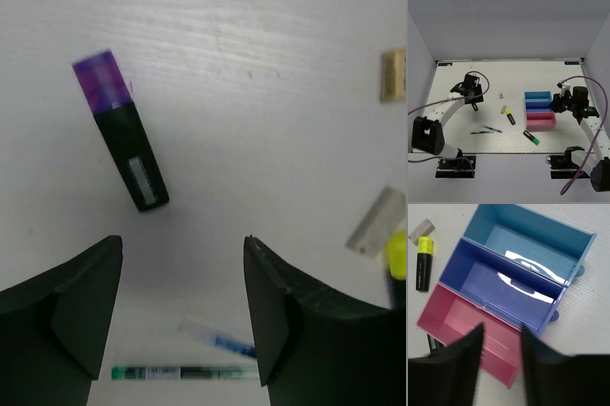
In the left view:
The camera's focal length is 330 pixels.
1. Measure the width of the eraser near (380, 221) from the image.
Around 2.4 centimeters, I'd say.
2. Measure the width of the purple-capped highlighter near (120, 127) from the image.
Around 2.6 centimeters, I'd say.
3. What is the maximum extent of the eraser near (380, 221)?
Looks like 5.5 centimeters.
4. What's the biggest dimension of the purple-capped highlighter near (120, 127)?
10.3 centimeters, roughly.
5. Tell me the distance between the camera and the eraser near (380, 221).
The camera is 24.7 centimeters from the eraser near (380, 221).
